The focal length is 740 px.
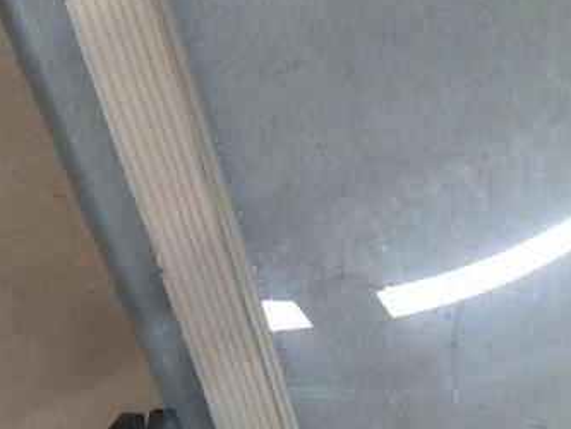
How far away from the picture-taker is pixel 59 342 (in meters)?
0.160

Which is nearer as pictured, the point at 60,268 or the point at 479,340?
the point at 60,268

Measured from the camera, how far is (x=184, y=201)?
0.155m

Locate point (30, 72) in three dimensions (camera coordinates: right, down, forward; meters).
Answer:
(-0.051, -0.028, 0.144)

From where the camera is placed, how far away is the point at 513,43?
0.171 metres

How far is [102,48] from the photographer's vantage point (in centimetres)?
14.3

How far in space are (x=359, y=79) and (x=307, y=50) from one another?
0.043 feet

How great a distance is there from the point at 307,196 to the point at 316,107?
0.019m

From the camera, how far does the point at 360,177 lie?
0.557 ft

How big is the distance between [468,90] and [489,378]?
0.075m

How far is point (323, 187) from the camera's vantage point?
168 mm

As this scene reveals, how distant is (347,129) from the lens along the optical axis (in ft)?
0.544

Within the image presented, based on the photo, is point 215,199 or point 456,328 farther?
point 456,328

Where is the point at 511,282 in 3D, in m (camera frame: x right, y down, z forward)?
(0.055, 0.017, 0.188)

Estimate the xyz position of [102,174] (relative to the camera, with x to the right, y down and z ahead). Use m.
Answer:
(-0.039, -0.008, 0.153)

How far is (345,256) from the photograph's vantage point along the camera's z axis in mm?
174

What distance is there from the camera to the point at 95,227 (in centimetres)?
15.6

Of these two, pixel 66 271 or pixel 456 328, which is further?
pixel 456 328

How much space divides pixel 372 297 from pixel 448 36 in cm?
6.0

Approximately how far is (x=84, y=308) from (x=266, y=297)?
0.042m

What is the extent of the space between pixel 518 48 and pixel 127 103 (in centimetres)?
8.6
